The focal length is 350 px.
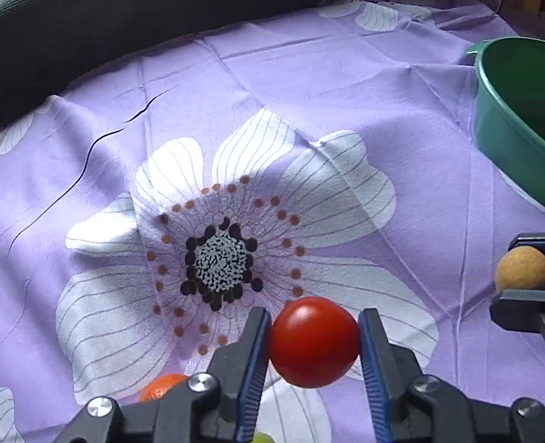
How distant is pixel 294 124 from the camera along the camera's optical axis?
0.825ft

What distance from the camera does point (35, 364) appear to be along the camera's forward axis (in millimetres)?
176

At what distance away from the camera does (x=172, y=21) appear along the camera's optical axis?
0.43 metres

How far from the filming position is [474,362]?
0.15 m

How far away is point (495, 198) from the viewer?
179 mm

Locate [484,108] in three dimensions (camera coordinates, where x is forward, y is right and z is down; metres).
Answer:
(0.206, 0.151, -0.085)

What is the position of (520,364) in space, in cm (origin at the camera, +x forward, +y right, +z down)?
(14.2, 13.5, 8.0)

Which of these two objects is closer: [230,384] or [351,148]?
[230,384]

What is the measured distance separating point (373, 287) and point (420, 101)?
19.3 cm

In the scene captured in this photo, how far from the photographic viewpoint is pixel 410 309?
0.18 m

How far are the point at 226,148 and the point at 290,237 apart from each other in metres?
0.09

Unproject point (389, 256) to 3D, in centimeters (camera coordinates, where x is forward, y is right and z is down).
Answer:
(19.2, 6.8, 2.0)

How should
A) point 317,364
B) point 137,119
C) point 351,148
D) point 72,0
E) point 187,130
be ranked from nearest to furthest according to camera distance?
point 317,364 < point 351,148 < point 187,130 < point 137,119 < point 72,0

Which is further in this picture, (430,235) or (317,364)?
(430,235)

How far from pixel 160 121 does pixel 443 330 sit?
0.29 m

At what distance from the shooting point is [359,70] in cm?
32.4

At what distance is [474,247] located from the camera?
0.17 meters

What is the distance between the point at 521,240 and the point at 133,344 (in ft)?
0.67

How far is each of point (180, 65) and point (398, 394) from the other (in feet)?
1.33

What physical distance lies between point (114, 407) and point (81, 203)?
236 millimetres

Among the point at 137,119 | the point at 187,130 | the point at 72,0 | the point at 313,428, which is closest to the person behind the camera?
the point at 313,428

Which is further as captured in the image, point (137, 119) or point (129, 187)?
point (137, 119)

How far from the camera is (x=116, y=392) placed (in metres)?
0.15
